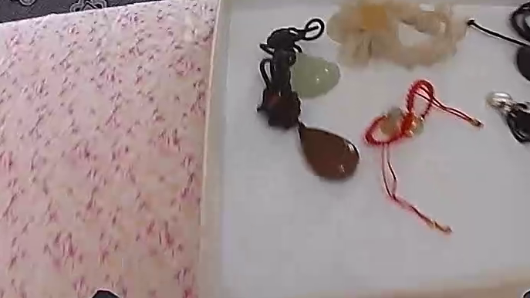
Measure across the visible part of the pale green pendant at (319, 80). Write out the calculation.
Real size ~ 2.8 cm
Edge pixels: (291, 72), (336, 85)
Apparent size = sqrt((336 - 291)**2 + (85 - 72)**2) = 47 px
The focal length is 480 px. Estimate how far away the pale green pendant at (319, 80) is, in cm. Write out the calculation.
Depth = focal length * real size / apparent size = 480 * 2.8 / 47 = 28.6 cm
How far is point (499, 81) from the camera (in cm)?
29.5
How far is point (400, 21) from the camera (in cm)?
30.2
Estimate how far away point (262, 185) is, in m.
0.243
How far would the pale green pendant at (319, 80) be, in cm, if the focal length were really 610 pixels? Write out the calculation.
Depth = focal length * real size / apparent size = 610 * 2.8 / 47 = 36.3 cm
